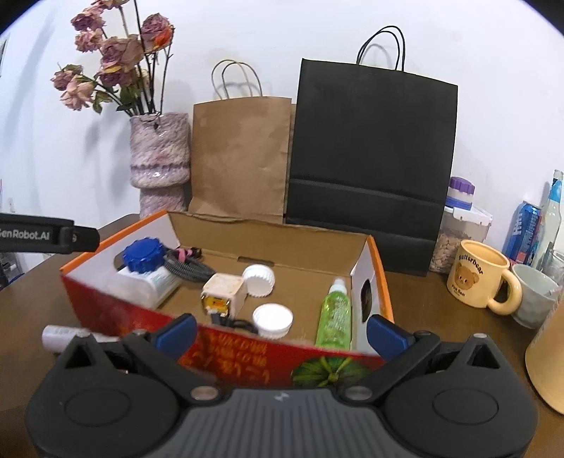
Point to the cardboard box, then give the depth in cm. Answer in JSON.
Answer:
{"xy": [379, 278], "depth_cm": 25.4}

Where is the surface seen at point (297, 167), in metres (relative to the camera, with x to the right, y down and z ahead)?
(0.022, -0.134, 0.392)

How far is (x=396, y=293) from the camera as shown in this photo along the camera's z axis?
35.9 cm

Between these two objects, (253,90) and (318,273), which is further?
(253,90)

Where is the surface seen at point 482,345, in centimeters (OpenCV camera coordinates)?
(7.2, 3.3, 7.0)

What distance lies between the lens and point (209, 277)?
320mm

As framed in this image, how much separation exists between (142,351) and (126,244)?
0.30 m

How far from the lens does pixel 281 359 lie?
0.17m

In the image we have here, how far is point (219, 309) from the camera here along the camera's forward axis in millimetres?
273

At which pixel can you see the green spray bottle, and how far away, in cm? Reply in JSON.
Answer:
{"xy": [335, 313], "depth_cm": 25.7}

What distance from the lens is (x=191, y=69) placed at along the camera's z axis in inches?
17.71

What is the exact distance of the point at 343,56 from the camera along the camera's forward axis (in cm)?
38.6

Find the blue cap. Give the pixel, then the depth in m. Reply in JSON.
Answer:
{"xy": [144, 254], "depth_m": 0.271}

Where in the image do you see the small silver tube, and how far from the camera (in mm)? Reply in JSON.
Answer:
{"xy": [65, 336], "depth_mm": 184}

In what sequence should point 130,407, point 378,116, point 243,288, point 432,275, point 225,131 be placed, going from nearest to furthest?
1. point 130,407
2. point 243,288
3. point 378,116
4. point 432,275
5. point 225,131

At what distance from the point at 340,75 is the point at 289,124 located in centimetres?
13.3

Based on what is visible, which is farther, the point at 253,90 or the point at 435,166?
the point at 253,90

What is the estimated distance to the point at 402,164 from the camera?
0.35m

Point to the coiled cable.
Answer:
[190,269]

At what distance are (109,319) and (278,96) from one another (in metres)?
0.47

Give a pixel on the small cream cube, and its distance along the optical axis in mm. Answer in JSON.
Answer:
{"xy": [224, 294], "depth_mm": 271}

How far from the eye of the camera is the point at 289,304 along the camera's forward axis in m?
0.32

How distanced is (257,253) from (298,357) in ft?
0.83
